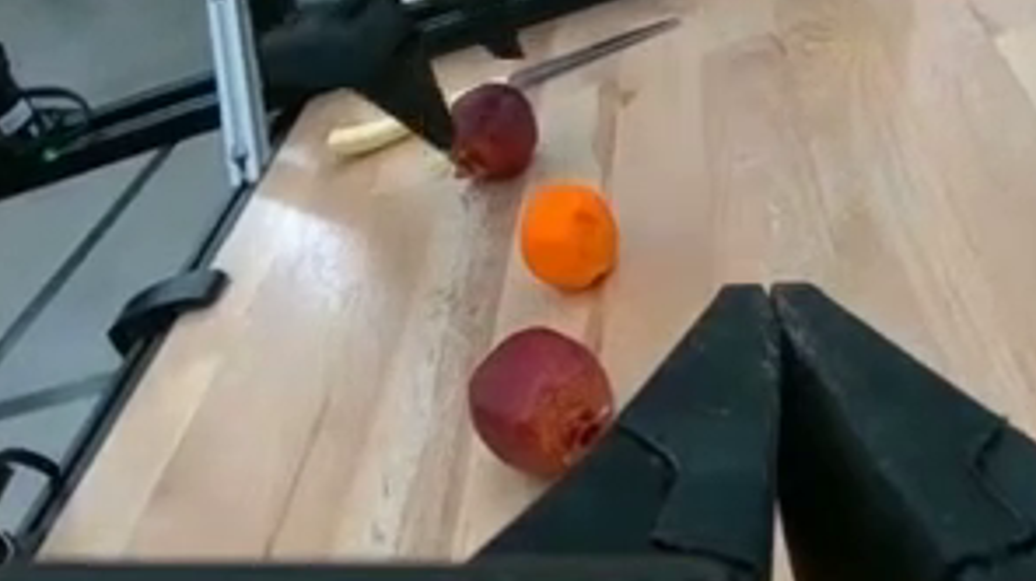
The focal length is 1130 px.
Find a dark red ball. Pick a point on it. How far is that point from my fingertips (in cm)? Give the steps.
Where the fingertips would meet: pixel (762, 327), depth ≈ 10.9 cm
Dark red ball: pixel (491, 131), depth ≈ 55.9 cm
Ahead = object depth − fingertip depth = 55.9 − 10.9 = 45.0 cm
Right of the fingertips ≈ -9.0 cm
Down from the fingertips ≈ -2.0 cm
Straight-line distance = √(ahead² + right² + down²) = √(45.0² + (-9.0)² + (-2.0)²) = 45.9 cm
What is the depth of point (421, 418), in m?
0.42
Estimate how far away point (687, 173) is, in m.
0.52
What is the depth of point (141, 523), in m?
0.42
